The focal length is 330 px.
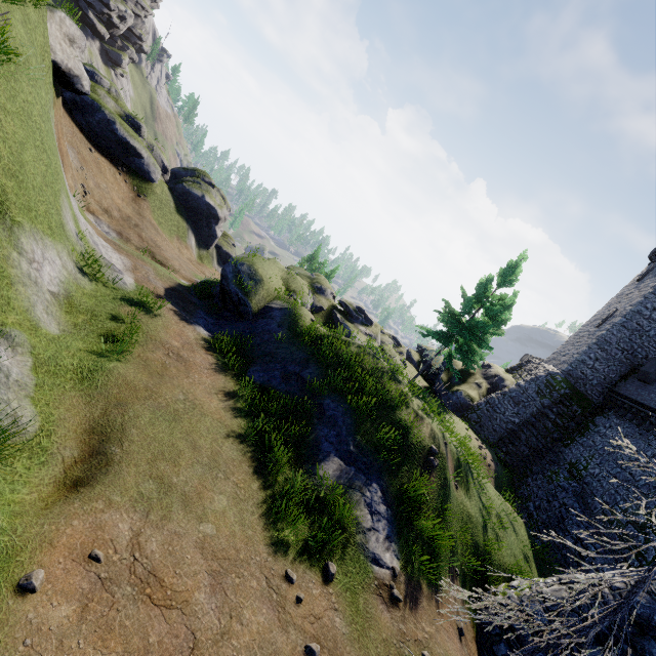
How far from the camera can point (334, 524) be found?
26.6ft

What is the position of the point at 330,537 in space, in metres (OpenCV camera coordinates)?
(0.06, 4.98, 7.79)

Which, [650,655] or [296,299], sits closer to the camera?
[650,655]

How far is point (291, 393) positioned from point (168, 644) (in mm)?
7487

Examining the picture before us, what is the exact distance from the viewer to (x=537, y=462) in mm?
24641

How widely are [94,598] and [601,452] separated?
26.1 metres

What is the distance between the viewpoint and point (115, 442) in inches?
264

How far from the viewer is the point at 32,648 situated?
3.73m

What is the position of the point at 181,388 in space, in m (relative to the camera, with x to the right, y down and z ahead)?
(-4.21, 1.76, 9.45)

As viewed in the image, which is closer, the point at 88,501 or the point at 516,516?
the point at 88,501

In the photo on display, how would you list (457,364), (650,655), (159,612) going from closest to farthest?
(159,612), (650,655), (457,364)

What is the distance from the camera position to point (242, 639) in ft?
16.8

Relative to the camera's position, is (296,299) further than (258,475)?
Yes

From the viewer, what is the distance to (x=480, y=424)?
86.2ft

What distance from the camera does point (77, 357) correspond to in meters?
8.06

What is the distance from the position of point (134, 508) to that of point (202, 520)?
126 cm

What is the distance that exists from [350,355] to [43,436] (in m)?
9.30

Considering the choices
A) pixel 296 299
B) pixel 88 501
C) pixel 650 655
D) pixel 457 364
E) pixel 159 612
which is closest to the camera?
pixel 159 612

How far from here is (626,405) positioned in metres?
21.3

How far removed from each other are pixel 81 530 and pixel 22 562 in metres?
0.80

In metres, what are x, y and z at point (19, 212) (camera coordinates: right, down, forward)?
(-7.27, -2.72, 7.74)

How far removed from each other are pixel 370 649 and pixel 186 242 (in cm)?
2934

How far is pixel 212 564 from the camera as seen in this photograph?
5805mm
